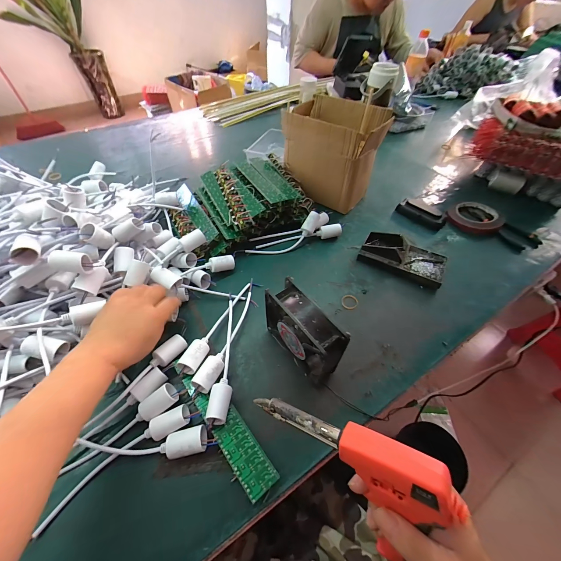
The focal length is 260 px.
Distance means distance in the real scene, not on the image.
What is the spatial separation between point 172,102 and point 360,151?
2.447 meters

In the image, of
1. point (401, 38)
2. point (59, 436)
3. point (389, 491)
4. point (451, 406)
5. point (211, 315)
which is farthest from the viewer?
point (401, 38)

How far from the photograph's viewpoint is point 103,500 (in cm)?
29.6

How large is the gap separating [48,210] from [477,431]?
4.825 feet

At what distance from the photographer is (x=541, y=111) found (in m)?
0.589

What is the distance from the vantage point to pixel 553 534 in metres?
0.820

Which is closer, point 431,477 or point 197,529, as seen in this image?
point 431,477

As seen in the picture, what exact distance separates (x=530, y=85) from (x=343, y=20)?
90.8 centimetres

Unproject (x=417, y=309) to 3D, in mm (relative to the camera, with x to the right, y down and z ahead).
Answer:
(249, 53, 466)

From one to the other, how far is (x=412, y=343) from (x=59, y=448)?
0.470 m

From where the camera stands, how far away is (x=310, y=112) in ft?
2.038

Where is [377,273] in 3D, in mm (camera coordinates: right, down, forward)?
(190, -13, 499)

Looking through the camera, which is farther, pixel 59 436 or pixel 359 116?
pixel 359 116

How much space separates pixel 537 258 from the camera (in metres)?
0.522

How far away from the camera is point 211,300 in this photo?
463mm

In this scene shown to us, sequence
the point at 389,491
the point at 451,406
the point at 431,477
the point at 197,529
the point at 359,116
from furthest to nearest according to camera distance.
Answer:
the point at 451,406 > the point at 359,116 > the point at 197,529 > the point at 389,491 > the point at 431,477

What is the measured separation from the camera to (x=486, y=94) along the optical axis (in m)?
0.866

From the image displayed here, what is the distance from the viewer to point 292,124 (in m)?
0.539

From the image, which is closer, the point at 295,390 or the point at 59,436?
the point at 59,436

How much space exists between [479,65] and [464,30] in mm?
507

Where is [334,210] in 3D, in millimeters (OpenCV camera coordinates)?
(132, -173, 628)

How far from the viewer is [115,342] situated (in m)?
0.308

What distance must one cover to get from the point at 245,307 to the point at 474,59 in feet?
5.004
